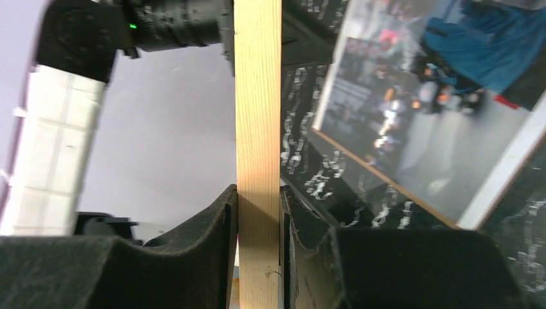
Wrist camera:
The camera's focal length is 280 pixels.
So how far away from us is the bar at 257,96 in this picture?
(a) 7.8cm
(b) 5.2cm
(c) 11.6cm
(c) 11.6cm
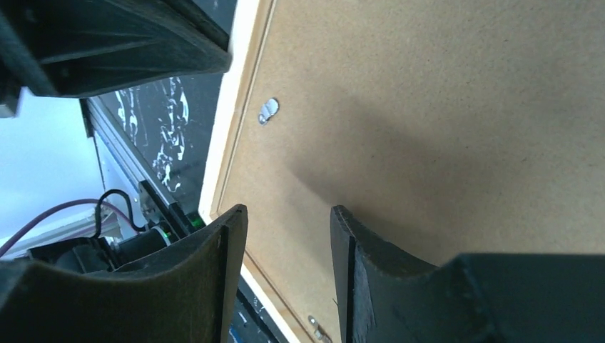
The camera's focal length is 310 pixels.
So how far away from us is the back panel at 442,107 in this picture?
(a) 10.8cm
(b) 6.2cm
(a) 10.8cm
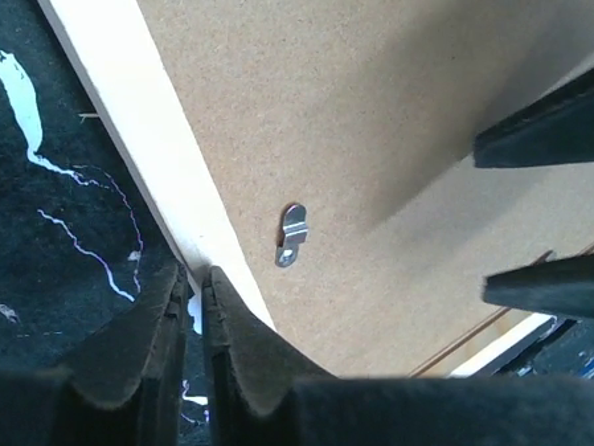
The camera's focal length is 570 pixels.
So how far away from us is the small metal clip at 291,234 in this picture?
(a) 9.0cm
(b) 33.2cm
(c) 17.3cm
(c) 17.3cm
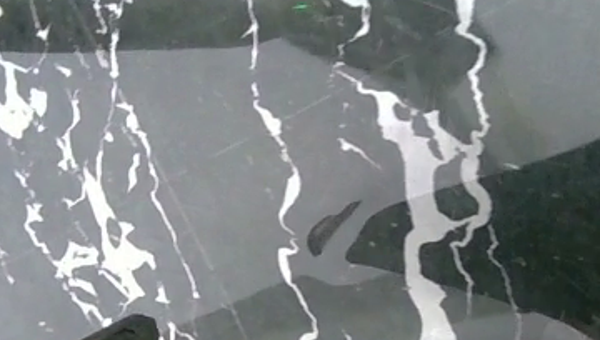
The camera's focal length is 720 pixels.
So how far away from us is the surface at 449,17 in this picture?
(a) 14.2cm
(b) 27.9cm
(a) 14.2cm
